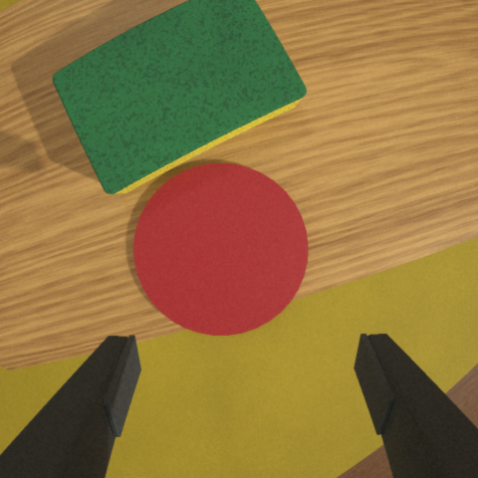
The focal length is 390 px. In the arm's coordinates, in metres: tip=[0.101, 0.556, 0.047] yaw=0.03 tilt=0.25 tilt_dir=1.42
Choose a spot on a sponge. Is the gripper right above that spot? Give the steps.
Sponge: pixel (176, 89)
Going straight down, the gripper lands at: (236, 278)
Gap right in the picture: about -0.029 m
Gap up in the picture: about 0.102 m
Picture right, in the arm's axes = (cos(yaw), sin(yaw)) = (cos(0.03), sin(0.03)) = (1.000, 0.030)
Picture up, in the arm's axes = (-sin(yaw), cos(yaw)) = (-0.030, 1.000)
Move = gap right * picture right + gap up * picture up = -0.029 * (1.000, 0.030) + 0.102 * (-0.030, 1.000) = (-0.032, 0.101) m
Target = tip + move = (0.101, 0.556) + (-0.032, 0.101) = (0.069, 0.657) m
Length of the move = sqrt((-0.032)^2 + 0.101^2) = 0.106 m
Lined up (within 0.02 m)? 0.106 >= 0.02, so no
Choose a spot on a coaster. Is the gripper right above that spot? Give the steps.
Coaster: pixel (220, 249)
Going straight down, the gripper lands at: (236, 278)
Gap right in the picture: about -0.008 m
Gap up in the picture: about 0.017 m
Picture right, in the arm's axes = (cos(yaw), sin(yaw)) = (cos(0.03), sin(0.03)) = (1.000, 0.030)
Picture up, in the arm's axes = (-sin(yaw), cos(yaw)) = (-0.030, 1.000)
Move = gap right * picture right + gap up * picture up = -0.008 * (1.000, 0.030) + 0.017 * (-0.030, 1.000) = (-0.009, 0.017) m
Target = tip + move = (0.101, 0.556) + (-0.009, 0.017) = (0.092, 0.573) m
Length of the move = sqrt((-0.009)^2 + 0.017^2) = 0.019 m
Lined up (within 0.02 m)? 0.019 < 0.02, so yes
